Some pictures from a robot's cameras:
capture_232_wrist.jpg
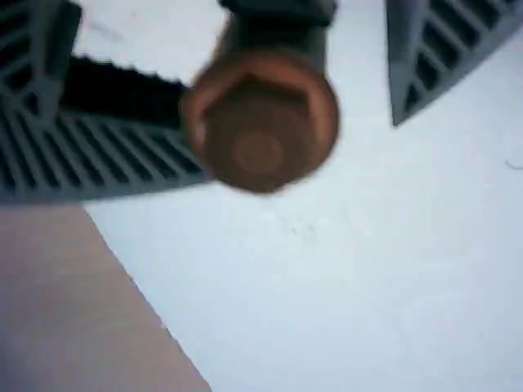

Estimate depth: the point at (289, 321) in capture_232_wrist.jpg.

265 mm

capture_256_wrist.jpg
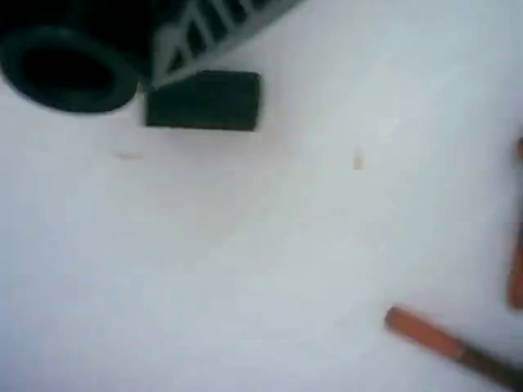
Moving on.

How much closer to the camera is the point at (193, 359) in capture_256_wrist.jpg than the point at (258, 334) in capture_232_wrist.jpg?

46 mm

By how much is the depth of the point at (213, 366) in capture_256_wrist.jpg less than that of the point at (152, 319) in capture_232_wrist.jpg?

34 mm

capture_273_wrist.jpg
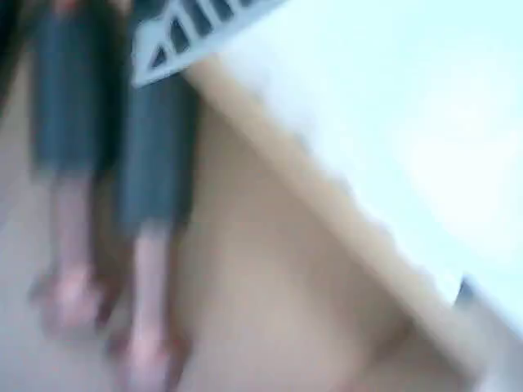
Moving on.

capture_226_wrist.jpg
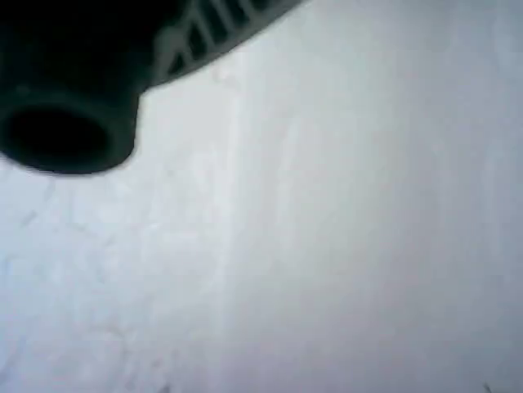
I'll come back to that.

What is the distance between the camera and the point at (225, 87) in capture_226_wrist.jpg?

241 mm

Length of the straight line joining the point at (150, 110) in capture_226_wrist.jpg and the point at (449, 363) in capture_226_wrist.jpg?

273 mm

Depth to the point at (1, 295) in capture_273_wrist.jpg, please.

181 mm

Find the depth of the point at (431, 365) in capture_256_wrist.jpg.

204 mm

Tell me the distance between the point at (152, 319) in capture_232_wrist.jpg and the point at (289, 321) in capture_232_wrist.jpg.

95 mm

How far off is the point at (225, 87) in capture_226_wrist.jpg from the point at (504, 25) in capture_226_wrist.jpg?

184 mm

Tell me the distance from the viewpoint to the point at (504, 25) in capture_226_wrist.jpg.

235 mm

